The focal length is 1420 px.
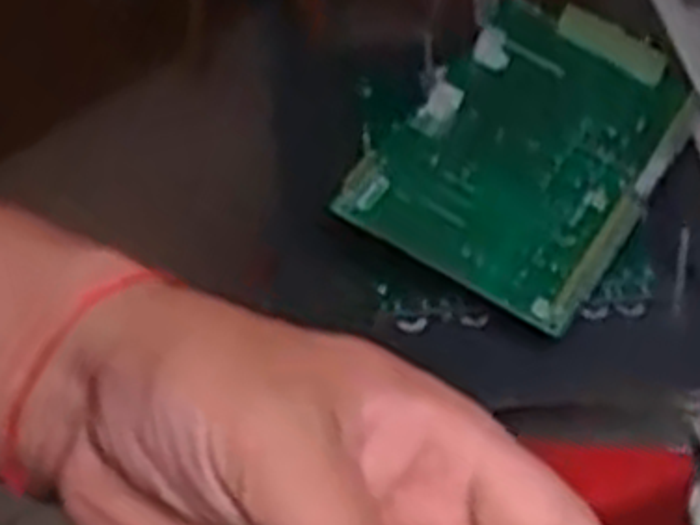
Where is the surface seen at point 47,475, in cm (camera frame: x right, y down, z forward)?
(-7.4, 5.3, 36.0)

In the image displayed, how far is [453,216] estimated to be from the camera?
64.5cm

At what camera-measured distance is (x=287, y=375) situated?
0.323 metres

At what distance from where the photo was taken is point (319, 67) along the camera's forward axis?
1588 mm

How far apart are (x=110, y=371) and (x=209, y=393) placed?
3.4 cm

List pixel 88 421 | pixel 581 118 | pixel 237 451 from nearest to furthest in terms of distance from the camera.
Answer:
pixel 237 451, pixel 88 421, pixel 581 118

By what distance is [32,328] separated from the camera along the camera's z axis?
36.3 centimetres

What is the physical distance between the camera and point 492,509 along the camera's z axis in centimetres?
32.7

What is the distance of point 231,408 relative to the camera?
0.316 m

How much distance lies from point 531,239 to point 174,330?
327 mm

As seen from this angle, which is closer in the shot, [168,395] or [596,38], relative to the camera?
[168,395]

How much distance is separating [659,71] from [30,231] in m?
0.443

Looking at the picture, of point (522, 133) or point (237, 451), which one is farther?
point (522, 133)

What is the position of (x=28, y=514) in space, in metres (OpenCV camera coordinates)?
(-0.243, 0.193, 1.116)

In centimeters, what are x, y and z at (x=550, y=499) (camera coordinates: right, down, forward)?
(4.6, 5.4, 32.2)

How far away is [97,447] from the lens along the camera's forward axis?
34.5 centimetres

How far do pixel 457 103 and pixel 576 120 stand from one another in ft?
0.200

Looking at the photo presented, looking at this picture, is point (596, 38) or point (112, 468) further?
point (596, 38)

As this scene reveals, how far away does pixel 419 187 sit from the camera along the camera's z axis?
2.152 feet

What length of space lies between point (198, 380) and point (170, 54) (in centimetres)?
134.1

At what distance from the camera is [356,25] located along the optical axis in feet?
4.764

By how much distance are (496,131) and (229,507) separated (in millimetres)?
395

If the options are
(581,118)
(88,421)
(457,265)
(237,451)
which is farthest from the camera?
(581,118)
